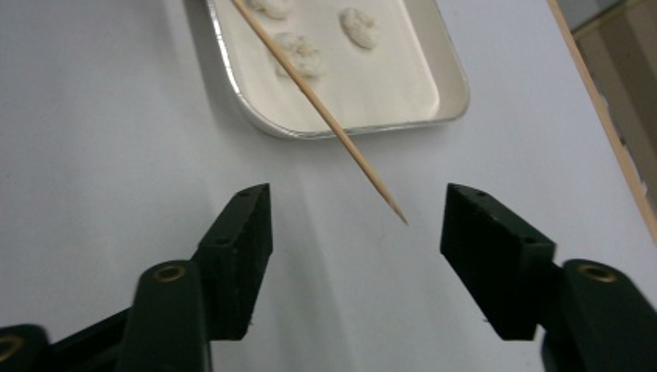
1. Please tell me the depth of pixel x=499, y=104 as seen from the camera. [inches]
About 10.1 in.
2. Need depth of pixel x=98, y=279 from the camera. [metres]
It's about 0.107 m away.
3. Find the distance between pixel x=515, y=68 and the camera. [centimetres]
It's roughly 28.5 cm from the lens.
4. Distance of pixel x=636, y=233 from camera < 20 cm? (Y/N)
N.
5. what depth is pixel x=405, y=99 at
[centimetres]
That's 20.2 cm.
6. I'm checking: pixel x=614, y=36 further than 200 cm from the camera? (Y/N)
N.
